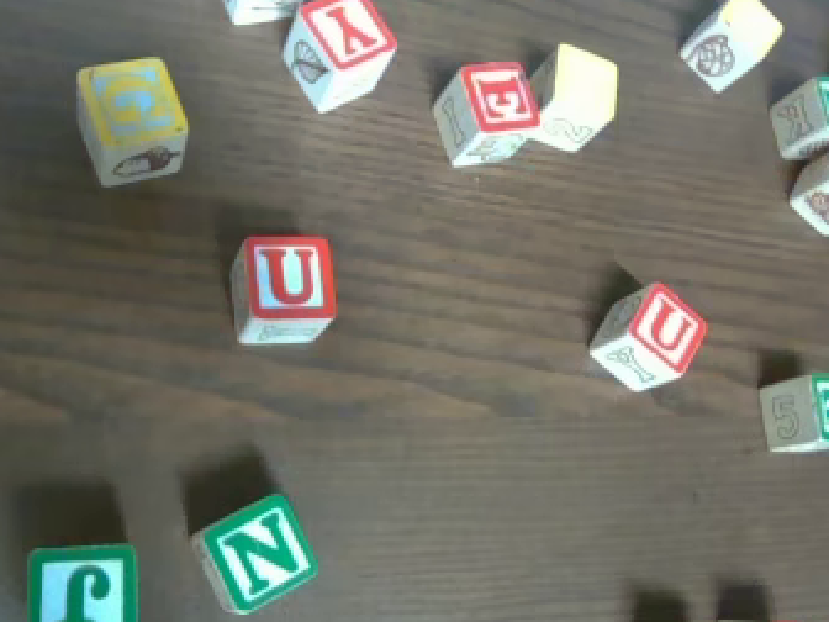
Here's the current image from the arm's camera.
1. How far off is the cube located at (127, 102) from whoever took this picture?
Roughly 27.2 cm.
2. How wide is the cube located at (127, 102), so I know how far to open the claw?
Somewhere near 3.4 cm.
